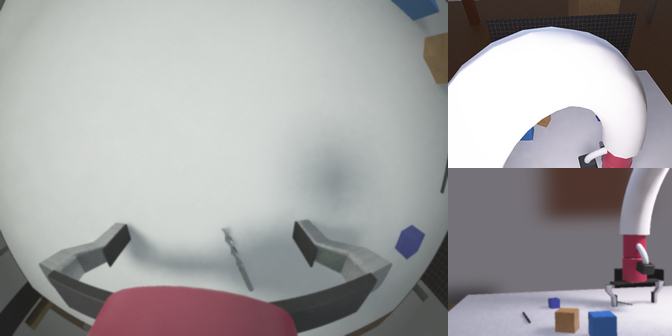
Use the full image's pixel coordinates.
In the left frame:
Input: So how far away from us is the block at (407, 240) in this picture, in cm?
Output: 9.9 cm
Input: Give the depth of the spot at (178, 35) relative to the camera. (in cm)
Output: 7.3 cm
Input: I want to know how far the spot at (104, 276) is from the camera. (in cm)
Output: 12.0 cm
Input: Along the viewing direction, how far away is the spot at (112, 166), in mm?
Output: 92 mm
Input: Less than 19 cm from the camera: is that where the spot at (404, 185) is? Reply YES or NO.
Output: YES
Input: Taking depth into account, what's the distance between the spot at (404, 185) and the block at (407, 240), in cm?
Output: 6.6 cm
